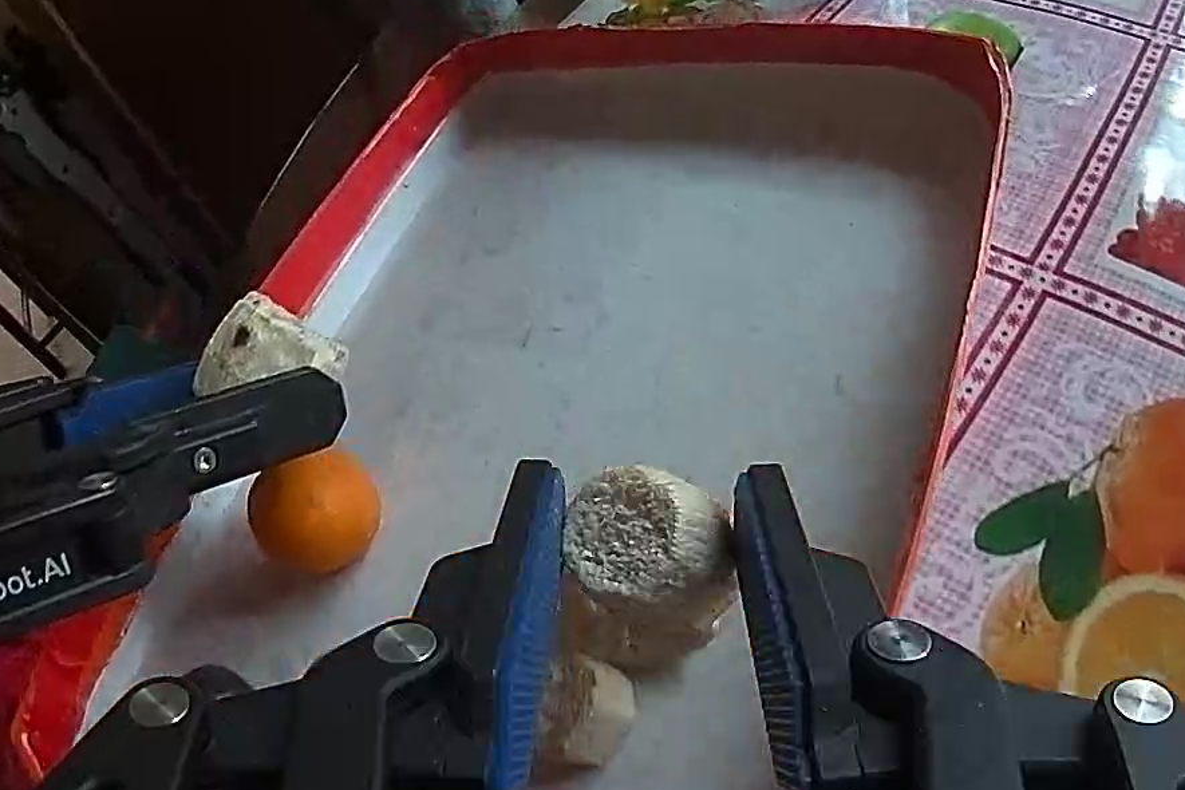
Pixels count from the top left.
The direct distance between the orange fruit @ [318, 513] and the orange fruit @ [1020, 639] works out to 16.3 cm.
